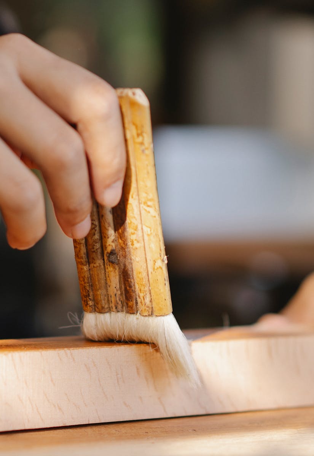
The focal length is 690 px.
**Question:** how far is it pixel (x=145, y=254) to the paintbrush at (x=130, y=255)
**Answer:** 0.3 inches

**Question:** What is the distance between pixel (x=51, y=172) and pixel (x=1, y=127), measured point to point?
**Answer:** 1.1 inches

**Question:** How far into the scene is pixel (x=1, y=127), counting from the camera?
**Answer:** 11.0 inches

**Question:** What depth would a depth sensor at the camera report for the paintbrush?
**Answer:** 12.3 inches

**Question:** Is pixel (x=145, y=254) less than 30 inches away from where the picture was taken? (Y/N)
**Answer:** Y

